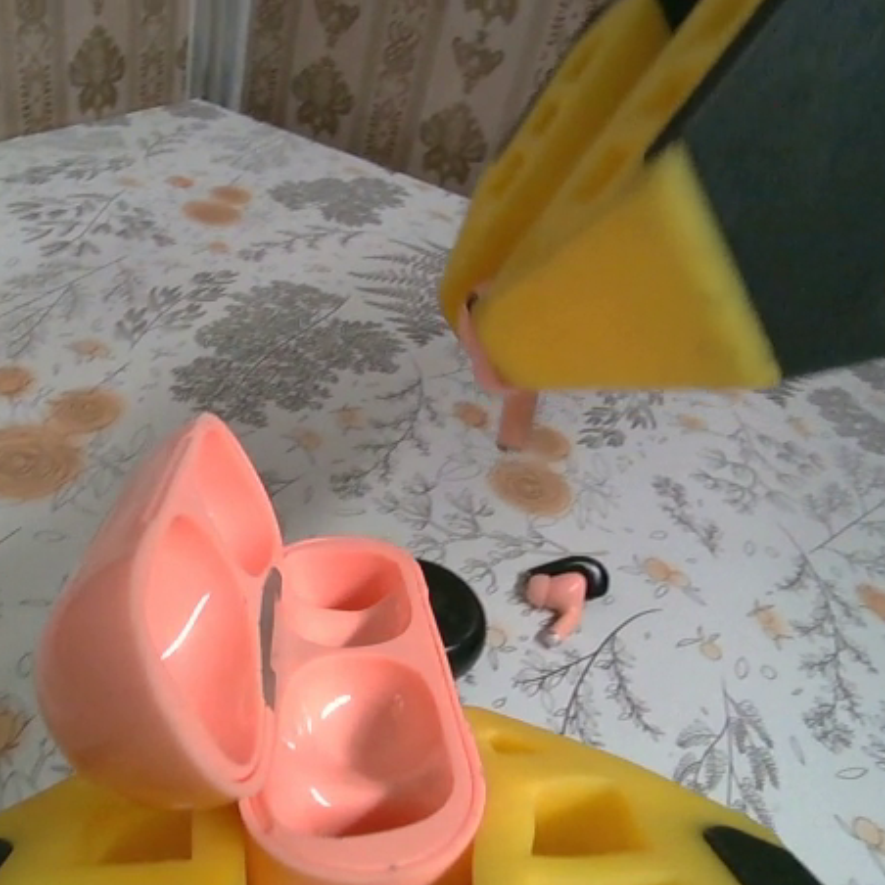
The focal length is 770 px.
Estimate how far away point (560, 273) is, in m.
0.103
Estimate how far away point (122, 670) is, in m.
0.053
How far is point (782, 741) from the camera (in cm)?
26.8
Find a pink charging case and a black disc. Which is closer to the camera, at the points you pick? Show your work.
Pink charging case: pixel (220, 664), depth ≈ 7.1 cm
Black disc: pixel (459, 613), depth ≈ 25.7 cm
Depths: 7.1 < 25.7
Closer: pink charging case
